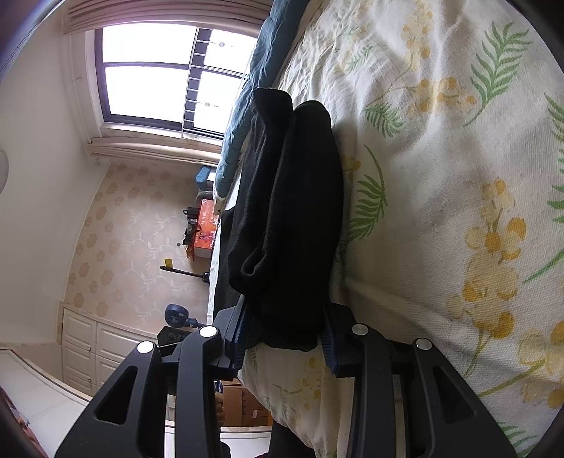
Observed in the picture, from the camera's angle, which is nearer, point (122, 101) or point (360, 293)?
point (360, 293)

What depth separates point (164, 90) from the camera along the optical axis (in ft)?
4.653

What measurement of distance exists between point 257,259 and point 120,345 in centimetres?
237.1

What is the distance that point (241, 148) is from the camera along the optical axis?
910mm

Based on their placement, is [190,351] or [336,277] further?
[336,277]

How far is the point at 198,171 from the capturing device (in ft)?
7.384

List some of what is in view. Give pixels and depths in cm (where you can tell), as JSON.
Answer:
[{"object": "bedspread", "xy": [440, 176], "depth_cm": 6.8}, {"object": "window", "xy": [169, 78]}, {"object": "pants", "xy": [293, 218], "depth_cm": 10.5}]

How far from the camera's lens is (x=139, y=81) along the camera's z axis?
125.3cm

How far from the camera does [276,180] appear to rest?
0.108 metres

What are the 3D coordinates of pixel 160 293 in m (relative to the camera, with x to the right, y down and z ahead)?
(-1.276, 0.586, 1.923)

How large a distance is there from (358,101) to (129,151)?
2.527 meters

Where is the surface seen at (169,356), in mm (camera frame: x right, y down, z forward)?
(-46, 47, 67)

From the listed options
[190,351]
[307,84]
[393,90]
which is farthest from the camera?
[307,84]

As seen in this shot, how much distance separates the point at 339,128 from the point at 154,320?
2.330 m

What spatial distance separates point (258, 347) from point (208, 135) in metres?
2.218

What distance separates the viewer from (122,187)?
2.046 meters

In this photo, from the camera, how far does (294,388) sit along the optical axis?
0.480 feet

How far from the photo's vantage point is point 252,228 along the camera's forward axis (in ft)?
0.369
